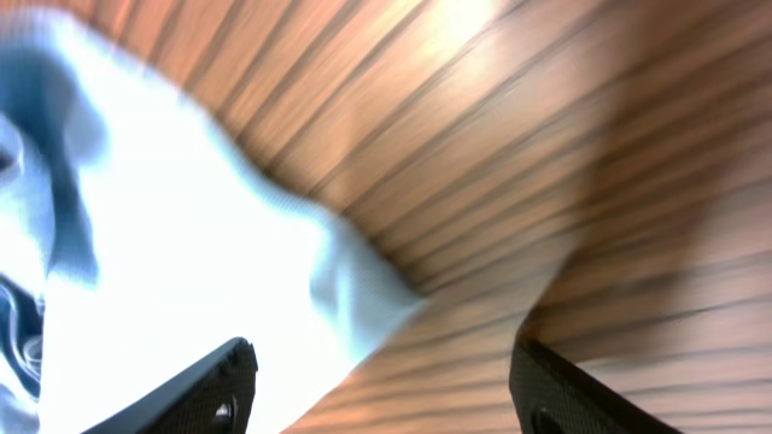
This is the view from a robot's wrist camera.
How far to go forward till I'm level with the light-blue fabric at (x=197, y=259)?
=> 0.039 meters more.
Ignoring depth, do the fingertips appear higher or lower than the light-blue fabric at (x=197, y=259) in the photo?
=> The fingertips are lower in the photo.
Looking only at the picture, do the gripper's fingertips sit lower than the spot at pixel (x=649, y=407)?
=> No.
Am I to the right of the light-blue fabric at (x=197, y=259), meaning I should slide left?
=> yes
